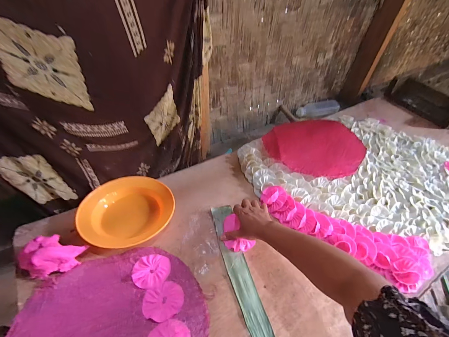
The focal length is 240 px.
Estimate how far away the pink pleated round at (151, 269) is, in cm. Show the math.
Edge pixels: (131, 271), (170, 271)
Actual size ≈ 8.7 cm
Size in the image = 170 - 131 = 39 px
Depth = focal length * actual size / size in the image = 240 * 8.7 / 39 = 53.5 cm
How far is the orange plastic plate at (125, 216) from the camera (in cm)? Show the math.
Edge pixels: (75, 212), (173, 212)
Actual size ≈ 25.1 cm
Size in the image = 173 - 75 = 98 px
Depth = focal length * actual size / size in the image = 240 * 25.1 / 98 = 61.5 cm
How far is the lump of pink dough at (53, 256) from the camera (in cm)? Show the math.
Edge pixels: (18, 266), (86, 246)
Actual size ≈ 14.9 cm
Size in the image = sqrt((86 - 18)^2 + (266 - 246)^2) = 71 px
Depth = focal length * actual size / size in the image = 240 * 14.9 / 71 = 50.4 cm
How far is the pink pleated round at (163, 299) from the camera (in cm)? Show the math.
Edge pixels: (142, 301), (184, 301)
Actual size ≈ 8.6 cm
Size in the image = 184 - 142 = 42 px
Depth = focal length * actual size / size in the image = 240 * 8.6 / 42 = 49.1 cm
